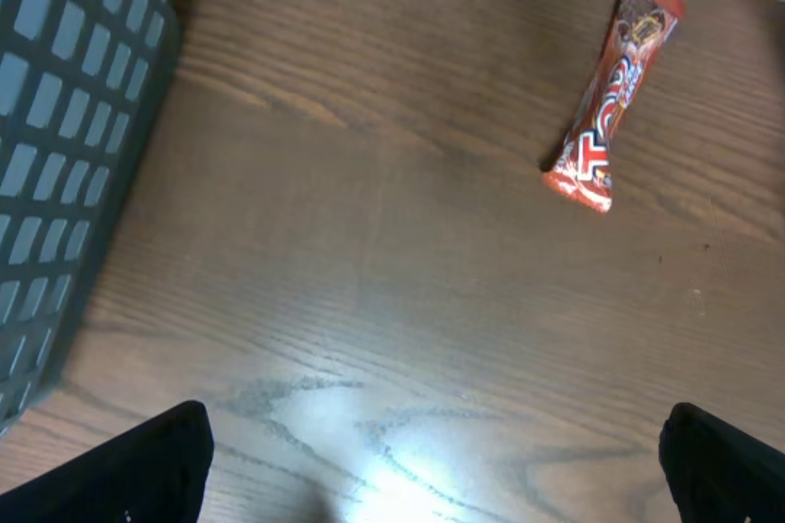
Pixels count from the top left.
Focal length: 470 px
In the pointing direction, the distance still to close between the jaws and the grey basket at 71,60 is 188 millimeters.
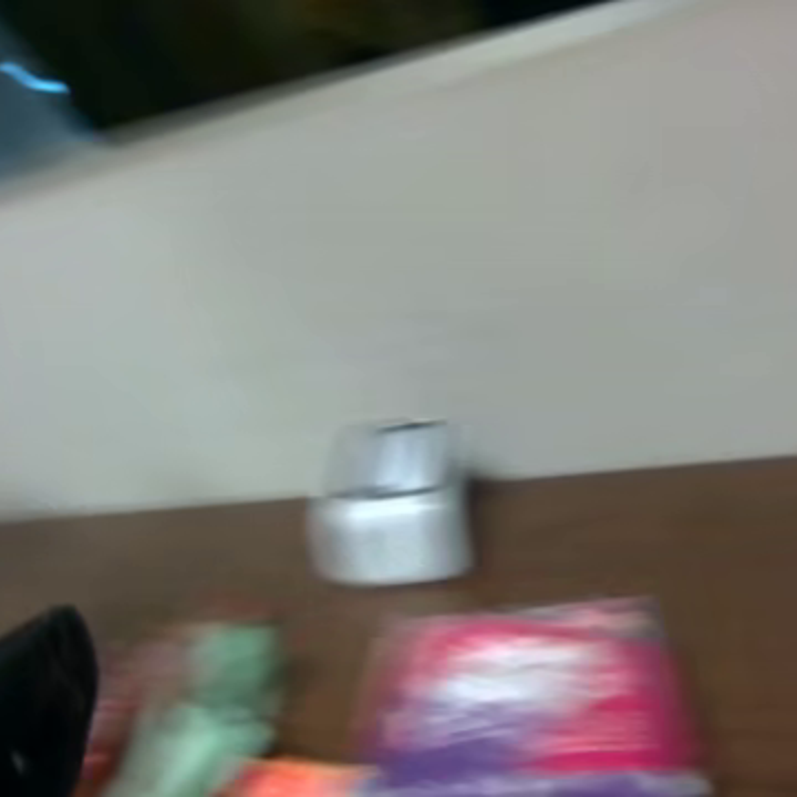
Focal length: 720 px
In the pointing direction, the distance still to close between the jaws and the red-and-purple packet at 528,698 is 153 millimeters.
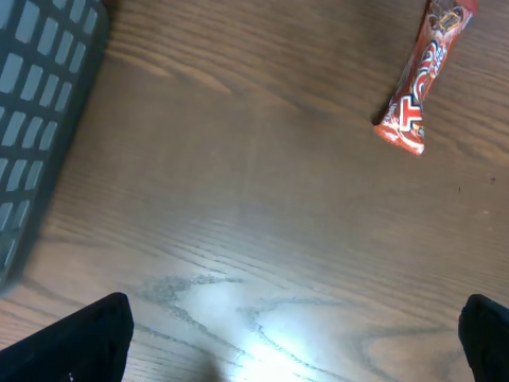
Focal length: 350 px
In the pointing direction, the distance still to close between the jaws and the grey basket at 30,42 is 188 millimeters.
